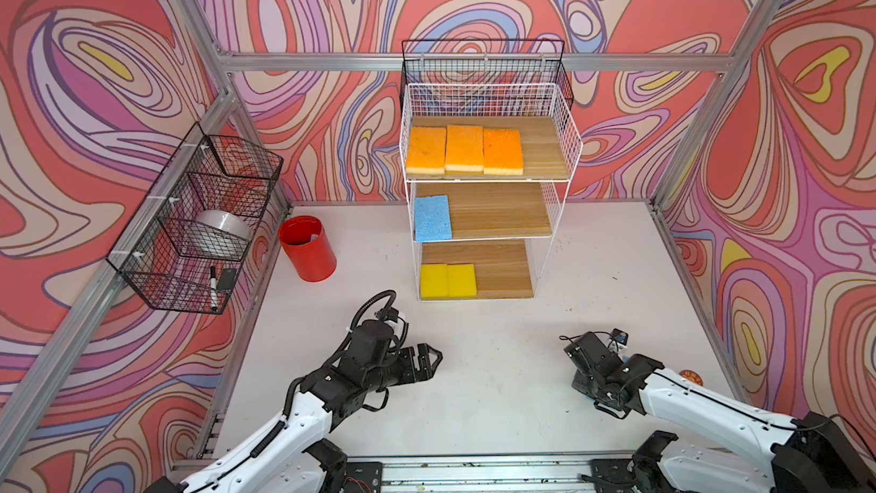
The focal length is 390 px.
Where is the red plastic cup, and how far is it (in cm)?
(314, 259), 103.2 cm
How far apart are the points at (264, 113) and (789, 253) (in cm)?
124.7
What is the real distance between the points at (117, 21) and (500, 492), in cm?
107.3
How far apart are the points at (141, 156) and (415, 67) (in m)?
0.574
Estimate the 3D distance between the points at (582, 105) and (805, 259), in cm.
59.6
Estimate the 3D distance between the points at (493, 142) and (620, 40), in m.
0.463
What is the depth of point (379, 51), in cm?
93.3
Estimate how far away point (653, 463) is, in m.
0.645
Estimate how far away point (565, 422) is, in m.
0.827
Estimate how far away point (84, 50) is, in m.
0.597
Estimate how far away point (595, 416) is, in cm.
83.5
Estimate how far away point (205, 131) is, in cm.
84.0
